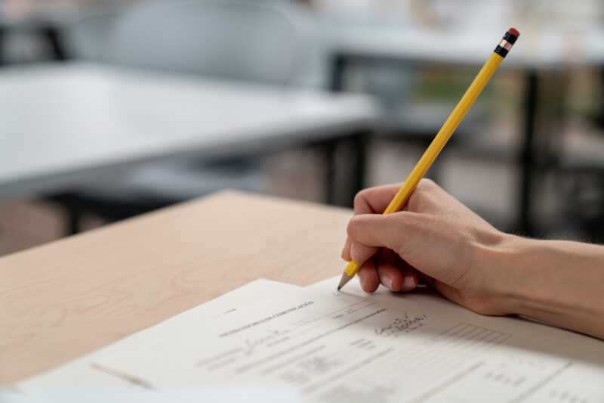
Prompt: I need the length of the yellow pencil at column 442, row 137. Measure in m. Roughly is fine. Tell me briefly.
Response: It comes to about 0.20 m.

